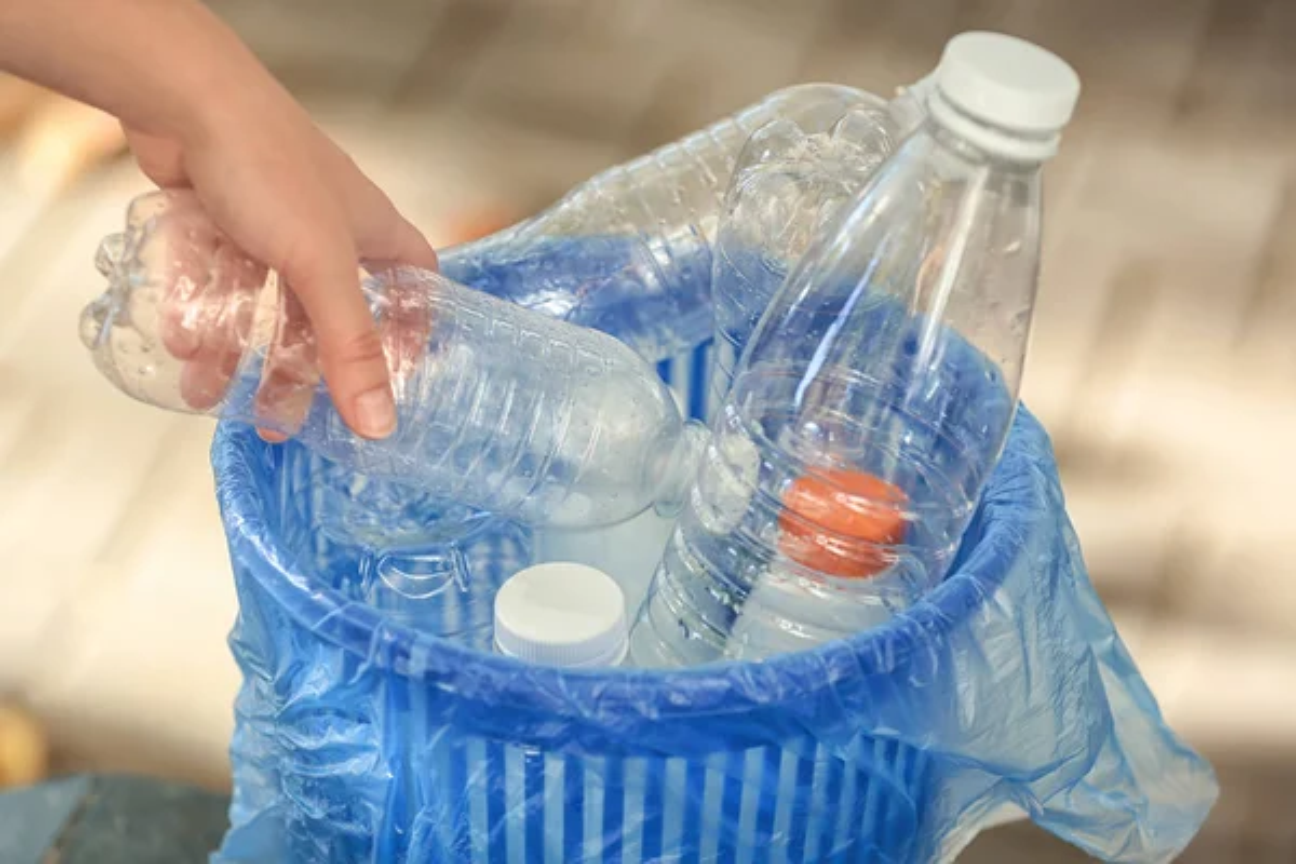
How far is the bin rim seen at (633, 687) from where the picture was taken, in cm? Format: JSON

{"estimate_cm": 66.0}

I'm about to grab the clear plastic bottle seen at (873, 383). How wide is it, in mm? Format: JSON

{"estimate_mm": 82}

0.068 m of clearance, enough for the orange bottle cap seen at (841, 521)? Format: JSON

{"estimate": true}

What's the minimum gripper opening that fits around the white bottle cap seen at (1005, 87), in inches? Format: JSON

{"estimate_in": 1.5}

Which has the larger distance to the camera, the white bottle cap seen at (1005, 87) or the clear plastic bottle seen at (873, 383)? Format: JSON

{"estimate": "clear plastic bottle"}

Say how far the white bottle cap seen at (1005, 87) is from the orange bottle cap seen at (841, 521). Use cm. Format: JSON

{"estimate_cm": 15.3}

